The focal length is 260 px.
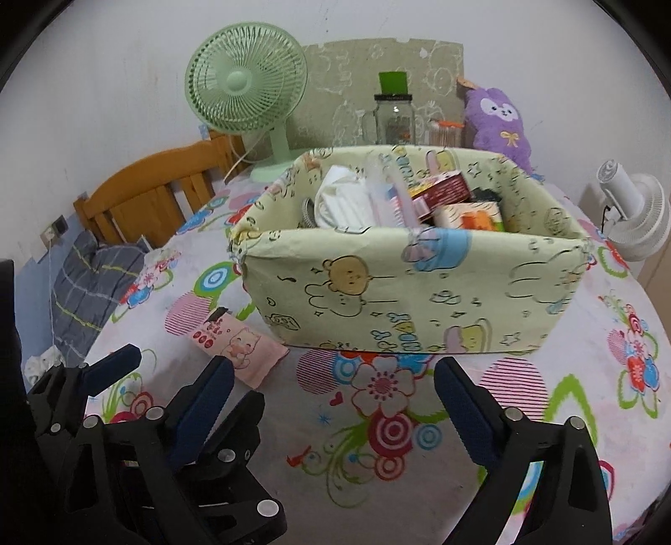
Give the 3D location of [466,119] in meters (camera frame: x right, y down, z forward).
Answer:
(0.285, -0.360, 0.411)

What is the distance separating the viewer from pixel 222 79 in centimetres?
27.8

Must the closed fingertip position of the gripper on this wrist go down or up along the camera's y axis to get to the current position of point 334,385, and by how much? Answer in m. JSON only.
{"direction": "down", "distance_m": 0.027}

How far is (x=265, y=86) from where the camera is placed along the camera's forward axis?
0.299m

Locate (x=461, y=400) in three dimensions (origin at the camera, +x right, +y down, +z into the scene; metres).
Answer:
(0.049, 0.043, 0.084)

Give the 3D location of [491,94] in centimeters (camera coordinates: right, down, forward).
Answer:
(34.7, -42.6, 36.7)

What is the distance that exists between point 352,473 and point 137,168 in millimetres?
934

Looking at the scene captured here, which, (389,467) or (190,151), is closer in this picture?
(389,467)

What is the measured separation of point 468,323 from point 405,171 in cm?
15.1

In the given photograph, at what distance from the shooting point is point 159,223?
0.740m

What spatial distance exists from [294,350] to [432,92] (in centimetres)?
59.9

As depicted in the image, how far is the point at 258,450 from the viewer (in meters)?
0.132

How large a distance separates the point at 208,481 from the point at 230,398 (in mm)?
104

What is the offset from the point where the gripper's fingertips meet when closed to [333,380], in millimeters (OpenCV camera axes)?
(-1, 24, 33)

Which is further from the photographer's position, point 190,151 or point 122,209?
point 122,209

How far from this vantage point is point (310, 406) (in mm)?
151

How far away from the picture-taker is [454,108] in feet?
1.449

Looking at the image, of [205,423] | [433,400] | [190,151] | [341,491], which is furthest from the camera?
[190,151]

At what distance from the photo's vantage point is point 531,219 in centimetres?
13.9

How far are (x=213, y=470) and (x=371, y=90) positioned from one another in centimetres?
64.8

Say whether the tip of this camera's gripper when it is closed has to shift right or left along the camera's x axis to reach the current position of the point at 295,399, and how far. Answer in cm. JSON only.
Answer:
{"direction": "left", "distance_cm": 2.6}

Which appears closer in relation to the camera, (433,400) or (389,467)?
(389,467)

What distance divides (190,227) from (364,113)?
448mm

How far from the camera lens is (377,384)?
15.5cm

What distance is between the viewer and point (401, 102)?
35.8 centimetres

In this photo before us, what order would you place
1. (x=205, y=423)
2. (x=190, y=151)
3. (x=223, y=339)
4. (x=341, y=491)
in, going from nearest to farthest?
(x=205, y=423) < (x=341, y=491) < (x=223, y=339) < (x=190, y=151)

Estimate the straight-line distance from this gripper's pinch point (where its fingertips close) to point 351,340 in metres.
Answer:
0.029
